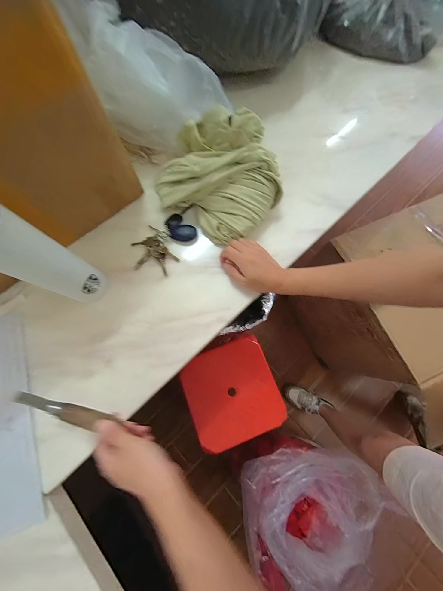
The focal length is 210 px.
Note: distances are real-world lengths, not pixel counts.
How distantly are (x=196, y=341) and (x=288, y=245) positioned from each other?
27.7 cm

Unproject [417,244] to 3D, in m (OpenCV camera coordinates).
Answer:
(0.615, -0.159, 0.647)

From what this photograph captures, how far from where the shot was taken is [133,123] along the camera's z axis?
428mm

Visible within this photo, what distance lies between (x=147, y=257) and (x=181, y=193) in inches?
5.66

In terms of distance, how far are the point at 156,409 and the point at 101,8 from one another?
43.03 inches

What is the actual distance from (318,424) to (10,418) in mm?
1135

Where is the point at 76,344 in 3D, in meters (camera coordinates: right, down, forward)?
(-0.270, 0.092, 0.385)

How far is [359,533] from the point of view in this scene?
63.1 centimetres

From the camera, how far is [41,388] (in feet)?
1.169

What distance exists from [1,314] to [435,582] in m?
1.798

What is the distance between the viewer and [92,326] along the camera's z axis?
1.293 ft

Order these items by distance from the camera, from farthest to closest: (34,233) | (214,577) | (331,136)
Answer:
(331,136) → (34,233) → (214,577)

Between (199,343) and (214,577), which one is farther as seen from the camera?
(199,343)

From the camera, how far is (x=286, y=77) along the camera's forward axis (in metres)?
0.646

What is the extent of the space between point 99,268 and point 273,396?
0.584m

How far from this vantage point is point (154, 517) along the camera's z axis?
221 millimetres

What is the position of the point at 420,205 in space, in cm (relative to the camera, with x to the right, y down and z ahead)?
(67.3, -30.4, 69.8)

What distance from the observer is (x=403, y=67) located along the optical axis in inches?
23.01

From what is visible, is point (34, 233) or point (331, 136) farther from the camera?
point (331, 136)

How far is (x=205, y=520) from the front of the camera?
9.01 inches

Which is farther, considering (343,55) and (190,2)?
(343,55)

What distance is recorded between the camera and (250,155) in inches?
14.68

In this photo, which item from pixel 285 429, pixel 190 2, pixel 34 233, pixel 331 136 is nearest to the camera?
pixel 34 233
